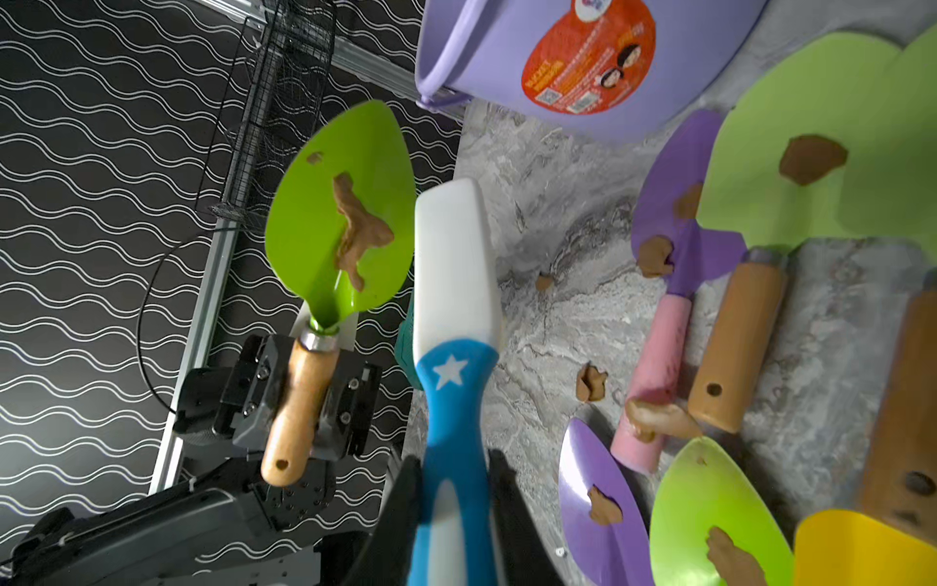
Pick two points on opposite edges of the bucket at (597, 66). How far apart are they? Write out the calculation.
True span ≈ 21.7 cm
Edge pixels: (415, 71), (720, 71)
Apparent span = 720 - 415 = 305 px
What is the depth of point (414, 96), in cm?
73.8
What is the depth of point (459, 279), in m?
0.130
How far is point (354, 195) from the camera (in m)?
0.158
